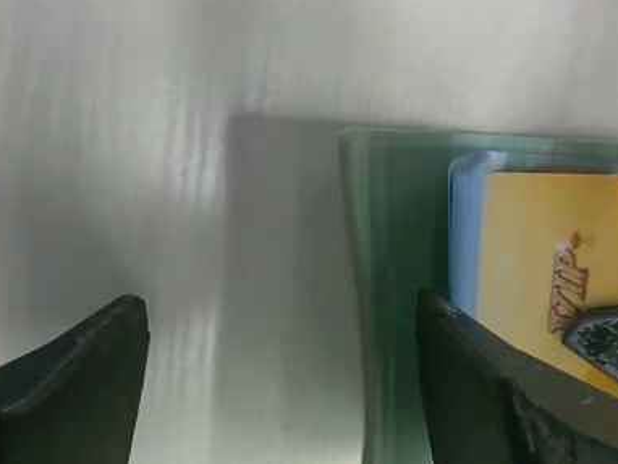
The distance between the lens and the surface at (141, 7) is 13 cm.
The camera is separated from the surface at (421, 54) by 18 cm.
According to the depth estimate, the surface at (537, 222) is 18 cm from the camera.
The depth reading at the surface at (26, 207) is 13 cm.
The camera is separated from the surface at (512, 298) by 19 cm.
